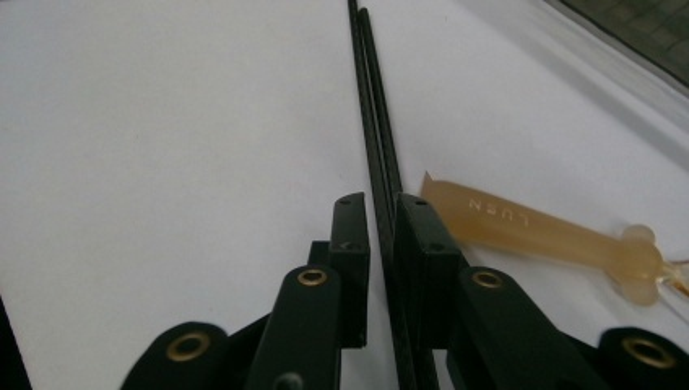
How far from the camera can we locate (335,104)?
0.502 ft

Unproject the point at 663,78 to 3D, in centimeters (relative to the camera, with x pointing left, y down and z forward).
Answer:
(-13.4, -4.9, 14.7)

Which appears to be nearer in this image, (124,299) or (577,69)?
(124,299)

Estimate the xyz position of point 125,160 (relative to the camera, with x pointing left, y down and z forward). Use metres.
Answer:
(0.093, -0.015, 0.150)

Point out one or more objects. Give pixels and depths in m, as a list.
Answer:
- translucent amber handle (527, 233): 0.114 m

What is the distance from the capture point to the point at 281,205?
13.7cm

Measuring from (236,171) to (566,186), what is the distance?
128 millimetres

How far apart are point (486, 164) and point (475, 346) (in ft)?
0.31

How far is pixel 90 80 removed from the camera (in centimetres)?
16.9

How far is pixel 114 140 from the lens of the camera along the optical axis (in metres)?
0.15

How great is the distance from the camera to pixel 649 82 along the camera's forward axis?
14.7 centimetres

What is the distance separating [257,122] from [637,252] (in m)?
0.14

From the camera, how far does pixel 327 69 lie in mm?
161

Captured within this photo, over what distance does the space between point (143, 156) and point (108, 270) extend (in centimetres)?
4.8

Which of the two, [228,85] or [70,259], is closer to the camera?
[70,259]

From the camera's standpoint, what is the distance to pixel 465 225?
11.7 cm

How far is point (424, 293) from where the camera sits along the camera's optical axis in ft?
0.24
